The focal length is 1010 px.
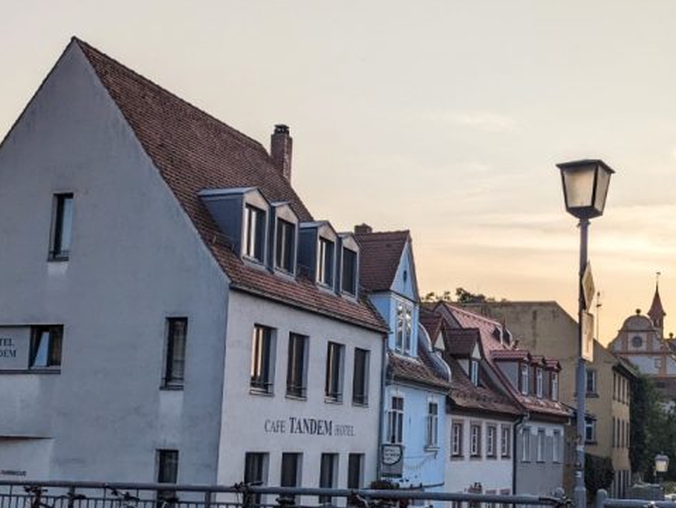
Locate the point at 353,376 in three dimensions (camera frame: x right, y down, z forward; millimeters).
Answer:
(492, 3757, 30996)

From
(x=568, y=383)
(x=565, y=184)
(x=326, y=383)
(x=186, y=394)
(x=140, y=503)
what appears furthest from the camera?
(x=568, y=383)

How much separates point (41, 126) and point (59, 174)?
1.45m

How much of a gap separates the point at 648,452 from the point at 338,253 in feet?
140

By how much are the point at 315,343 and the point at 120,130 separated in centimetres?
761

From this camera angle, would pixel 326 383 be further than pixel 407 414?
No

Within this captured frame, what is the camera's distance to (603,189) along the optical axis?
39.8ft

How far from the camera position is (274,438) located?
25952 mm

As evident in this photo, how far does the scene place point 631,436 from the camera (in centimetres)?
6408

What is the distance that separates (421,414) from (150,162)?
48.4 feet

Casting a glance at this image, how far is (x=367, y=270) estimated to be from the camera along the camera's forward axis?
114ft

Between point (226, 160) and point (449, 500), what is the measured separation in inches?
797

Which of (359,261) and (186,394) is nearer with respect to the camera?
(186,394)

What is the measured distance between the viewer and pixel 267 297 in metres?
25.5

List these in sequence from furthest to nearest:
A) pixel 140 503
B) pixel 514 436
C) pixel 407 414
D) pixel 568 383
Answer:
pixel 568 383 → pixel 514 436 → pixel 407 414 → pixel 140 503

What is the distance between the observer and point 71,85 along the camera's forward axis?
27287 mm

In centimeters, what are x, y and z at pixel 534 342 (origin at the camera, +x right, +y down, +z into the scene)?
(1160, 521, 5888)

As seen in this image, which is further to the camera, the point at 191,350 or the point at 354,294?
the point at 354,294

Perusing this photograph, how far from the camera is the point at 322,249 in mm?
30435

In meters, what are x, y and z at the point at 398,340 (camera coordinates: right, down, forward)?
(2.12, 3.03, 35.06)

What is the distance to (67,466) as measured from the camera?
81.8ft

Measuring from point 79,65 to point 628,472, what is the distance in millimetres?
45649

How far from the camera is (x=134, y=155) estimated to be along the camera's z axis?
25.9 meters
